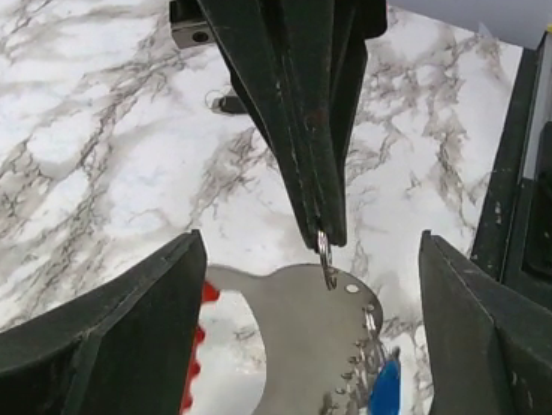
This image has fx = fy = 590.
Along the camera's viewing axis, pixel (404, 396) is 0.357 m out.
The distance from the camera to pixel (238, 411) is 0.343 m.
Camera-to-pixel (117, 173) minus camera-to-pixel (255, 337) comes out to 0.087 m.
